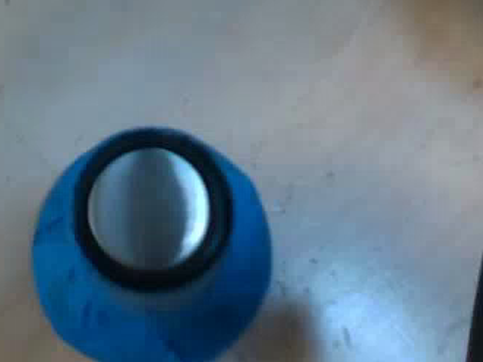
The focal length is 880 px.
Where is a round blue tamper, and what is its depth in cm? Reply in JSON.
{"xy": [154, 248], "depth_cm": 12.8}
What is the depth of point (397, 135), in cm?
20.6
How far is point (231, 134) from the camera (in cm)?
20.5
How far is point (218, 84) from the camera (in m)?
0.21
